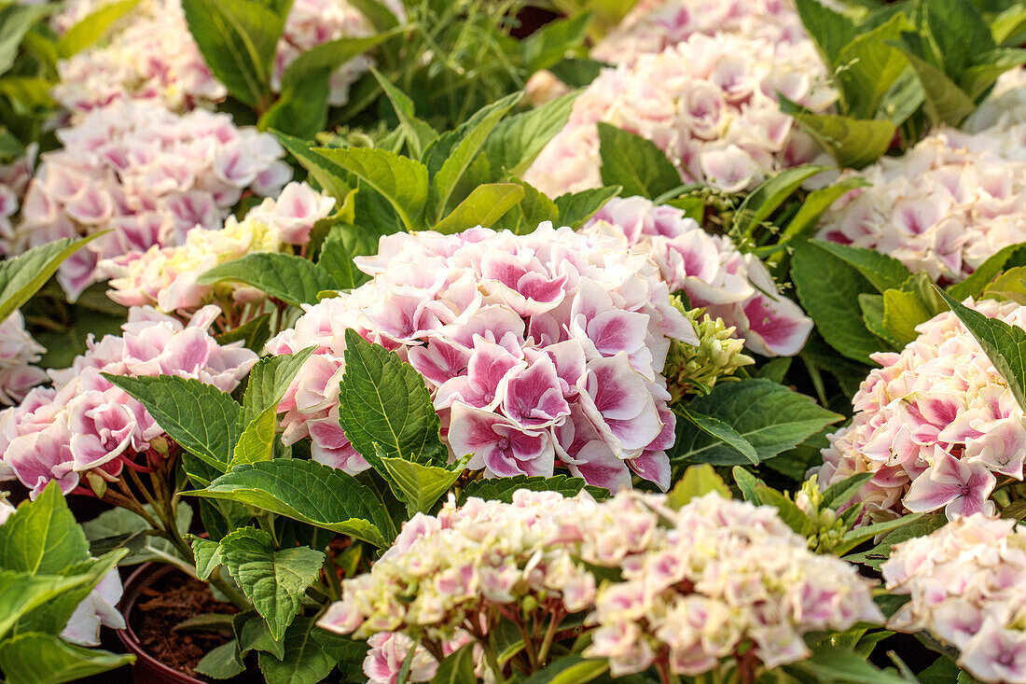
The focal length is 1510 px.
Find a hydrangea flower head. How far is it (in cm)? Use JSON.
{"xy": [508, 349], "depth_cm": 61.4}
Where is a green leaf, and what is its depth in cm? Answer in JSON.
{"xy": [301, 496], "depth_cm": 61.3}
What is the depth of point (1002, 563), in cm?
53.1
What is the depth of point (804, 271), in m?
0.818
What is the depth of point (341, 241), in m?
0.747
